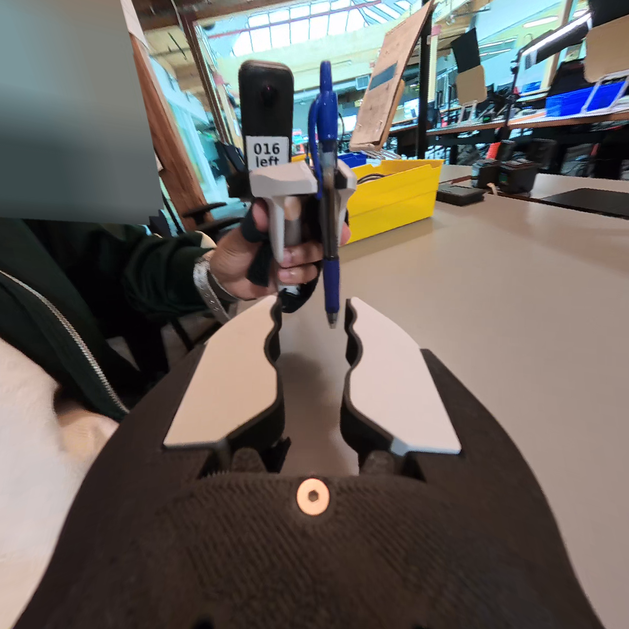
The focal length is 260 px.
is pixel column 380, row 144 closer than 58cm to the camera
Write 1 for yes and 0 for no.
0
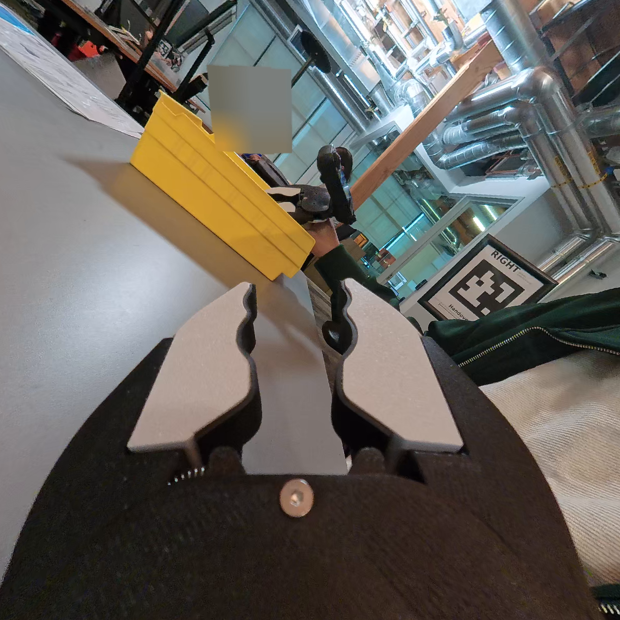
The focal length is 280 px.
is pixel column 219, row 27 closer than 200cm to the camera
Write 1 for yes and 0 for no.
1
